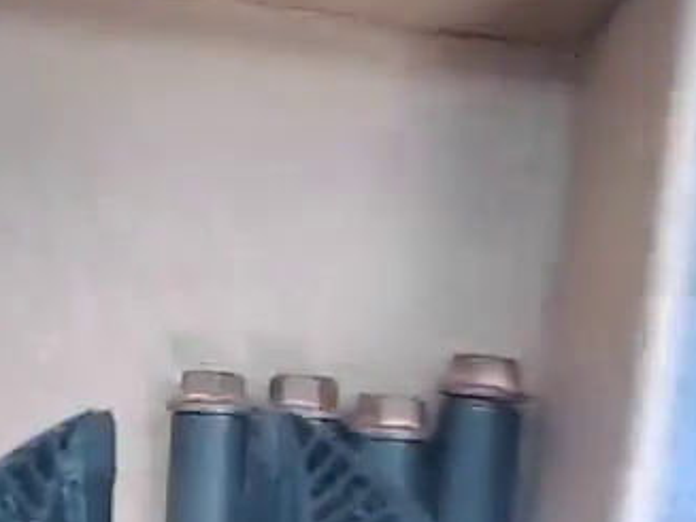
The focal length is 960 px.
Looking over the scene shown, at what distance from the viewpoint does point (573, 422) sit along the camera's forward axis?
189mm

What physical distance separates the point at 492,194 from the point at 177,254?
0.076m

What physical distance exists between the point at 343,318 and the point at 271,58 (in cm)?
6.7

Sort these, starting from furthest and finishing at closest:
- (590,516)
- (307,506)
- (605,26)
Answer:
(605,26) → (590,516) → (307,506)

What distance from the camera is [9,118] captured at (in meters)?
0.235

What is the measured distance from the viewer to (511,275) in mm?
225

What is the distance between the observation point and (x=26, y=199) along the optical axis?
0.231m

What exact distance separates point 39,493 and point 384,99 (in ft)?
0.483

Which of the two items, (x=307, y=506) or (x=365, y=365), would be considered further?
(x=365, y=365)

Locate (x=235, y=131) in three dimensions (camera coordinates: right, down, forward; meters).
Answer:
(-0.028, -0.032, 0.233)

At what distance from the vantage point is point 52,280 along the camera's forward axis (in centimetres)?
22.7

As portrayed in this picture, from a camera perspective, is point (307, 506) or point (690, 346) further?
point (690, 346)

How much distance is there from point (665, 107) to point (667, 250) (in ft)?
0.085

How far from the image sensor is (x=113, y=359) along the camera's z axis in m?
0.224

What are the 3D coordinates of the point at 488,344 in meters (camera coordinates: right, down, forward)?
(0.032, 0.019, 0.222)

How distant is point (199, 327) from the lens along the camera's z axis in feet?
0.737

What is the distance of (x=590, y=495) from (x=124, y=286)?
0.378 feet

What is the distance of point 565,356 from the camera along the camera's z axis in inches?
8.05

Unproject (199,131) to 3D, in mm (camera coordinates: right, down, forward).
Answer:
(-36, -32, 233)

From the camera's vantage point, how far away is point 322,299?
225mm

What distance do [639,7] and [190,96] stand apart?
103 mm

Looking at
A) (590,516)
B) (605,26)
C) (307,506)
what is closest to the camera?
(307,506)
